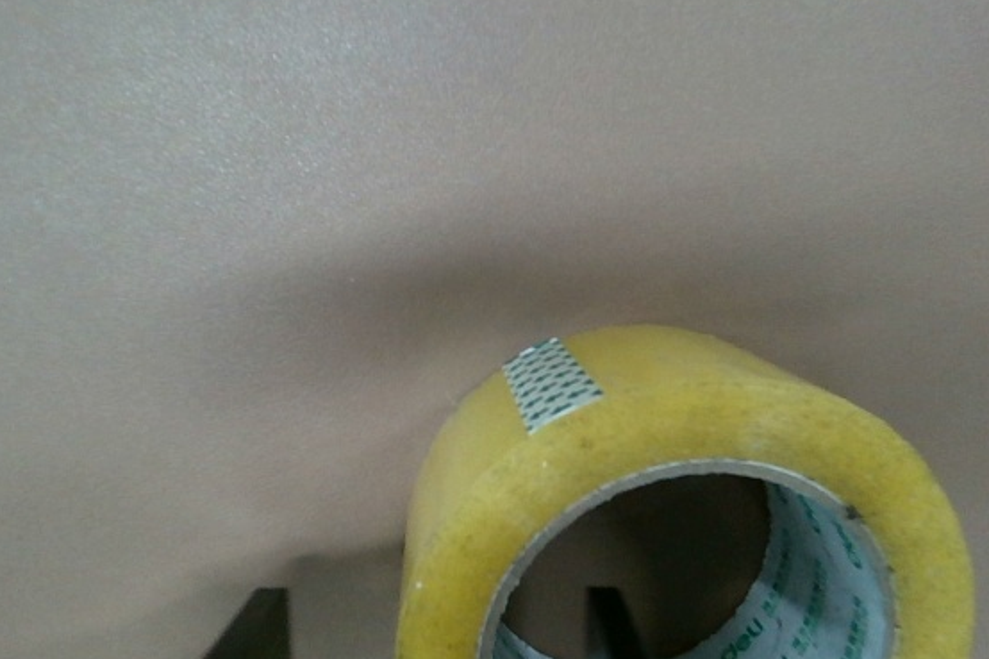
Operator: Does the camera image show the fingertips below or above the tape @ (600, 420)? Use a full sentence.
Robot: In the camera image, the fingertips are below the tape @ (600, 420).
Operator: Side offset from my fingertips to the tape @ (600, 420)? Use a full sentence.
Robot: The left-right offset of the tape @ (600, 420) with respect to the end effector is 3.0 cm right.
